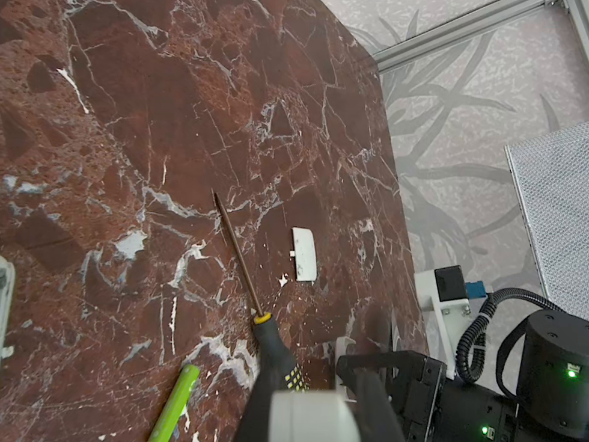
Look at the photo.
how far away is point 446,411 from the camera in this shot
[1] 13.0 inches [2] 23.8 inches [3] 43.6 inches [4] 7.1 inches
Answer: [1] 13.0 inches
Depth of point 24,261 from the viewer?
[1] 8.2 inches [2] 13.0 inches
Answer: [1] 8.2 inches
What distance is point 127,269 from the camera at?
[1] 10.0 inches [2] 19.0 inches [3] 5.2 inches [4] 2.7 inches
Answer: [1] 10.0 inches
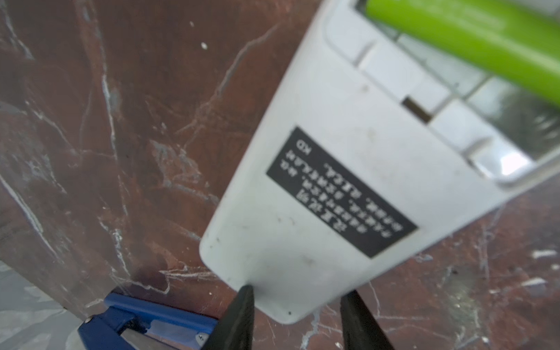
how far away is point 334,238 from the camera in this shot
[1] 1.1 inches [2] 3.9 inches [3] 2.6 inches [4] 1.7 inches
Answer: [3] 2.6 inches
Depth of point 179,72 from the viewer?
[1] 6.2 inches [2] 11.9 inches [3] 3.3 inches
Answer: [3] 3.3 inches
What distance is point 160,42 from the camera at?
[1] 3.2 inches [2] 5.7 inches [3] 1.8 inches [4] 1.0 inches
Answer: [1] 3.2 inches
